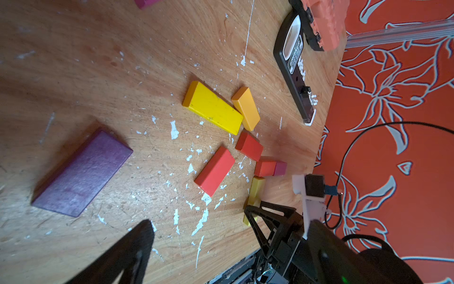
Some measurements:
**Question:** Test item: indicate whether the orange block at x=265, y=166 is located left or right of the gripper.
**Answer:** Right.

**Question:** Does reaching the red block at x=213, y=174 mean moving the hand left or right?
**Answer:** Left.

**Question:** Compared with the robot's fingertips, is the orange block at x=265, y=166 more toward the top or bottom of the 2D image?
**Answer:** Top.

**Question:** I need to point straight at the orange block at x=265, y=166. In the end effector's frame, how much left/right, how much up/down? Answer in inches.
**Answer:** 2.8 inches to the right, 4.0 inches down.

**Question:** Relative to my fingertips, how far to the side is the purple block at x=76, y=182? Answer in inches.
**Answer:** 4.4 inches to the left.

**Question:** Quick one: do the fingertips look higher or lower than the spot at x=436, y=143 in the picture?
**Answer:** Lower.

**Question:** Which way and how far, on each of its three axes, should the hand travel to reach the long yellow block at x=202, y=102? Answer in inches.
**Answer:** 1.2 inches to the left, 1.6 inches up, 4.5 inches forward.

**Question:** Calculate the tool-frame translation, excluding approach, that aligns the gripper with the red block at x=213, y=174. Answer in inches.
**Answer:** 0.8 inches to the left, 2.0 inches down.

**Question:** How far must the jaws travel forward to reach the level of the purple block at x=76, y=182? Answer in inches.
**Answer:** Approx. 1.0 inches.

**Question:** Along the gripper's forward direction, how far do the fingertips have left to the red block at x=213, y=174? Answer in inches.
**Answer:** Approx. 4.3 inches.

